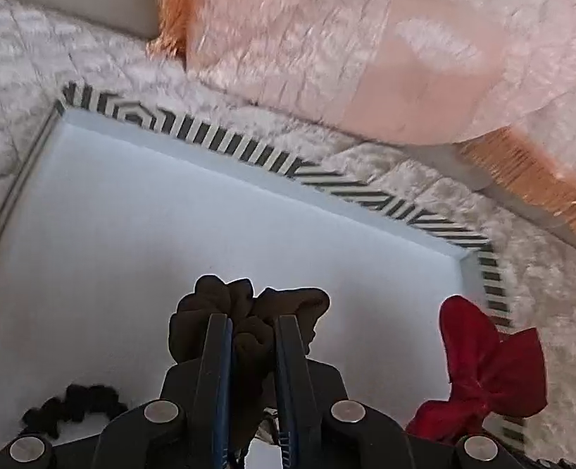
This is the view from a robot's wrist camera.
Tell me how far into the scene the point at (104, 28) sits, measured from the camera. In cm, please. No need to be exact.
That's 33 centimeters.
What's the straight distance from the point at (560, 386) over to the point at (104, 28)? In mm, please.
approx 542 millimeters
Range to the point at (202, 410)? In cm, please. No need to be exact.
Depth: 8 centimeters.
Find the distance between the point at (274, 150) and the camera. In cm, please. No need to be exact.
It's about 26 centimeters away.
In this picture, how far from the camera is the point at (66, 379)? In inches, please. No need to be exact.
I'd say 7 inches.
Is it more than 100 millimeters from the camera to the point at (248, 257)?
Yes
